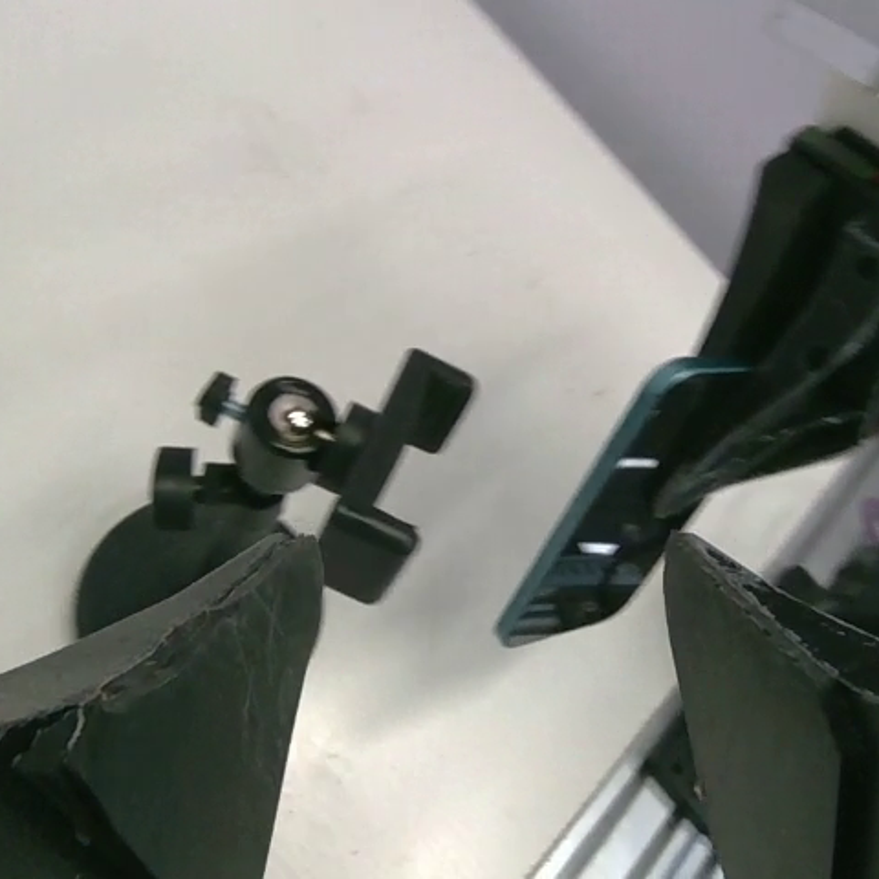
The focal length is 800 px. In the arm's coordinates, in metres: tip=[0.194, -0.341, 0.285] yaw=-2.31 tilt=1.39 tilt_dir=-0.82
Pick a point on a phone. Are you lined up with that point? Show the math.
Phone: pixel (603, 550)
Where the gripper would land, going straight down: (240, 737)
Gap right in the image ≈ 0.097 m
Gap up in the image ≈ 0.051 m
Image right, in the arm's axes = (cos(yaw), sin(yaw)) = (cos(-2.31), sin(-2.31)) = (-0.674, -0.739)
Image up, in the arm's axes = (-sin(yaw), cos(yaw)) = (0.739, -0.674)
Move = gap right × image right + gap up × image up = 0.097 × (-0.674, -0.739) + 0.051 × (0.739, -0.674) = (-0.028, -0.106) m
Target = tip + move = (0.194, -0.341) + (-0.028, -0.106) = (0.166, -0.447) m
Length of the move = √((-0.028)² + (-0.106)²) = 0.110 m
Lined up (within 0.02 m)? 0.110 ≥ 0.02, so no
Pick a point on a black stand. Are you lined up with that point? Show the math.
Black stand: pixel (182, 526)
Where the gripper would land, going straight down: (240, 737)
Gap right in the image ≈ -0.048 m
Gap up in the image ≈ 0.044 m
Image right, in the arm's axes = (cos(yaw), sin(yaw)) = (cos(-2.31), sin(-2.31)) = (-0.674, -0.739)
Image up, in the arm's axes = (-sin(yaw), cos(yaw)) = (0.739, -0.674)
Move = gap right × image right + gap up × image up = -0.048 × (-0.674, -0.739) + 0.044 × (0.739, -0.674) = (0.065, 0.006) m
Target = tip + move = (0.194, -0.341) + (0.065, 0.006) = (0.259, -0.335) m
Length of the move = √(0.065² + 0.006²) = 0.065 m
Lined up (within 0.02 m)? 0.065 ≥ 0.02, so no
